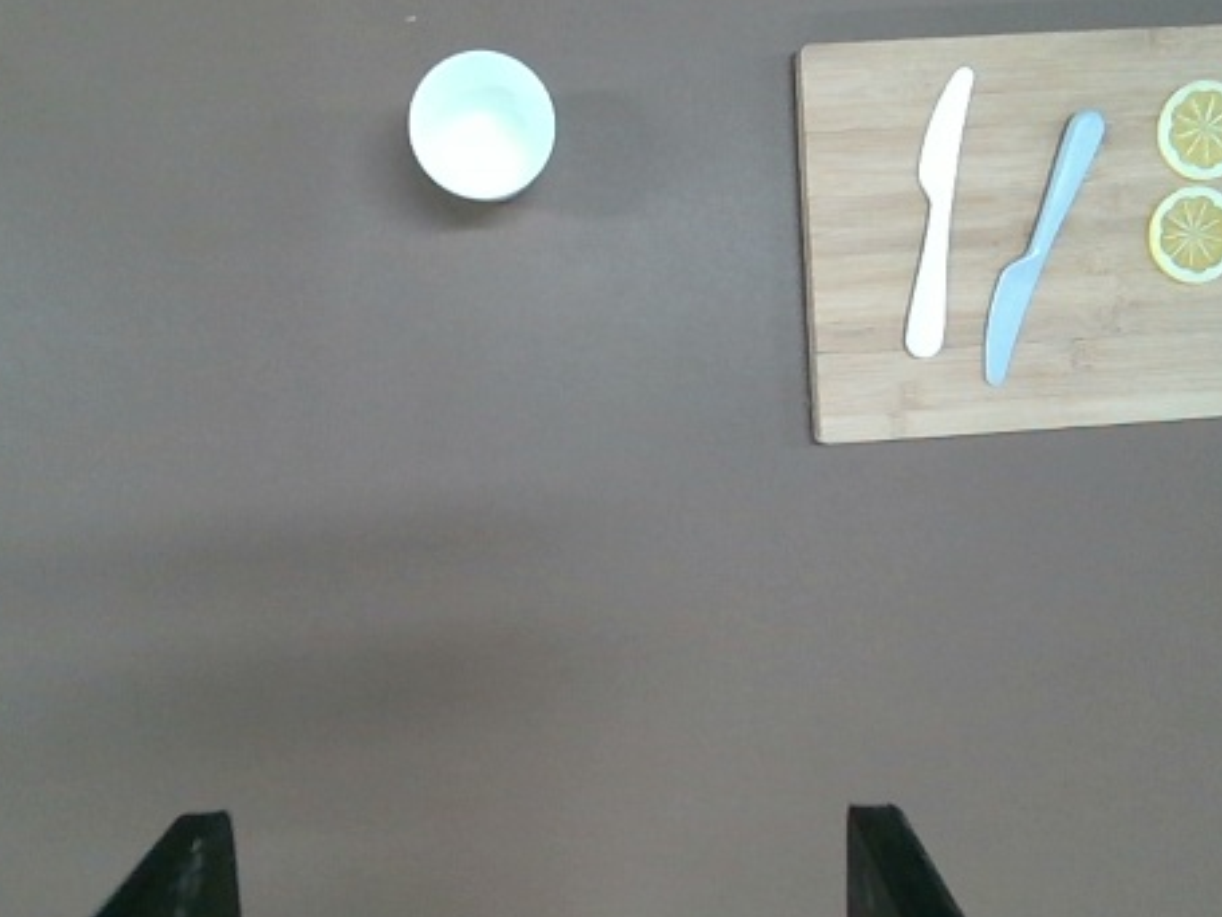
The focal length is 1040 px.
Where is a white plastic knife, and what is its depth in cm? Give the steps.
Pixel: (939, 162)
Edge pixels: (918, 358), (952, 75)
Apparent size = √((952 − 918)² + (358 − 75)²) = 285 px
Actual size ≈ 16.9 cm
Distance = focal length × actual size ÷ apparent size = 1040 × 16.9 ÷ 285 = 61.7 cm
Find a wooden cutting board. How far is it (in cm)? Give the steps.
Pixel: (1124, 344)
Edge pixels: (1062, 32), (1080, 423)
Apparent size = √((1080 − 1062)² + (423 − 32)²) = 391 px
Actual size ≈ 23.7 cm
Distance = focal length × actual size ÷ apparent size = 1040 × 23.7 ÷ 391 = 63.0 cm
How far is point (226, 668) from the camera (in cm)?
64.1
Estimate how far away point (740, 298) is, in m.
0.638
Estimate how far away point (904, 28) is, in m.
0.629
